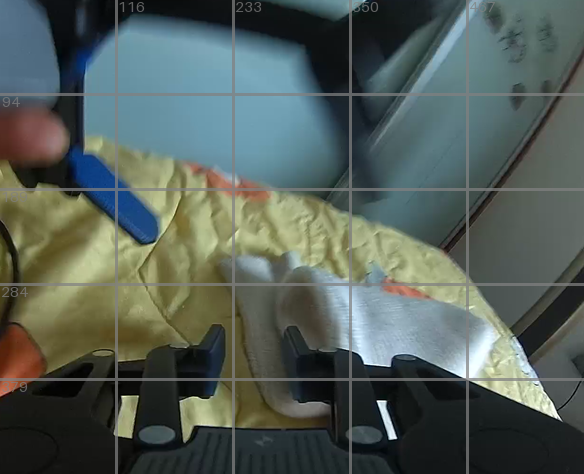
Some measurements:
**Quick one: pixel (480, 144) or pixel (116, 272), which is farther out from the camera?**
Pixel (480, 144) sits farther back.

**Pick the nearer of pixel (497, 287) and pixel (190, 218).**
It looks like pixel (190, 218) is nearer.

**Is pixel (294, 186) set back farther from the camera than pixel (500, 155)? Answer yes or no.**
No

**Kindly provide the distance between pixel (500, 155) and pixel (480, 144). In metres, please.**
roughly 0.111 meters

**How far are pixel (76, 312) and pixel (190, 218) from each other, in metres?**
Straight line: 0.100 meters.

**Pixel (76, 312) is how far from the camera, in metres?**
Approximately 0.133 meters.

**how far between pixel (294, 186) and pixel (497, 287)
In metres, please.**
I get 0.904 meters.

